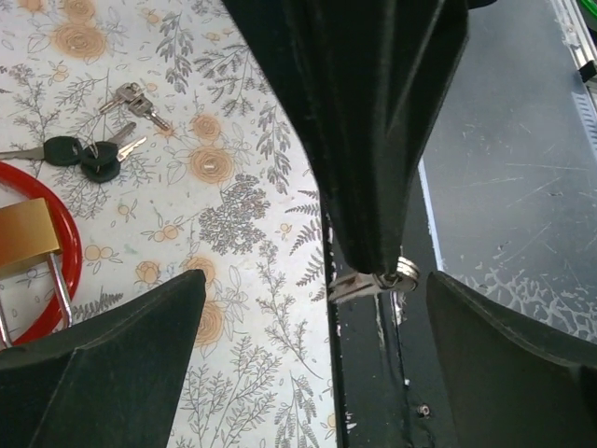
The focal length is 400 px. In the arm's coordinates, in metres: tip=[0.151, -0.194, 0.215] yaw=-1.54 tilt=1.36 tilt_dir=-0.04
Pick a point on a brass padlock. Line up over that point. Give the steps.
Brass padlock: at (9, 238)
Going straight down, the gripper lands at: (315, 278)
Offset right in the image: about -0.169 m
Offset up in the image: about 0.069 m
Image right, in the arm's axes = (cos(yaw), sin(yaw)) = (cos(-1.54), sin(-1.54)) = (0.031, -1.000)
Image up, in the arm's axes = (-sin(yaw), cos(yaw)) = (1.000, 0.031)
Move = offset right * image right + offset up * image up = -0.169 * (0.031, -1.000) + 0.069 * (1.000, 0.031) = (0.064, 0.171) m
New position = tip + move = (0.151, -0.194) + (0.064, 0.171) = (0.215, -0.023) m
Distance to move = sqrt(0.064^2 + 0.171^2) = 0.183 m
Lined up already (within 0.02 m)? 0.183 >= 0.02, so no
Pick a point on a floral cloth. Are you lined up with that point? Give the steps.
Floral cloth: at (231, 112)
Going straight down, the gripper lands at: (315, 278)
Offset right in the image: about -0.031 m
Offset up in the image: about 0.241 m
Image right, in the arm's axes = (cos(yaw), sin(yaw)) = (cos(-1.54), sin(-1.54)) = (0.031, -1.000)
Image up, in the arm's axes = (-sin(yaw), cos(yaw)) = (1.000, 0.031)
Move = offset right * image right + offset up * image up = -0.031 * (0.031, -1.000) + 0.241 * (1.000, 0.031) = (0.240, 0.038) m
New position = tip + move = (0.151, -0.194) + (0.240, 0.038) = (0.391, -0.156) m
Distance to move = sqrt(0.240^2 + 0.038^2) = 0.243 m
Lined up (within 0.02 m)? 0.243 >= 0.02, so no
